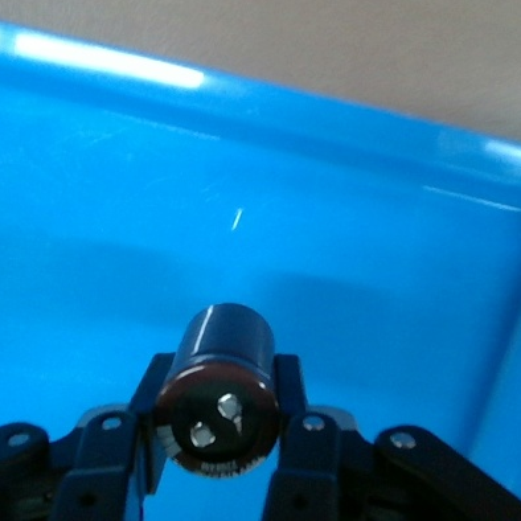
<question>In the real world, how wide is the capacitor at (221,384)?</question>
<answer>29 millimeters</answer>
<question>Can u tell how long the capacitor at (221,384) is</question>
<answer>53 millimeters</answer>
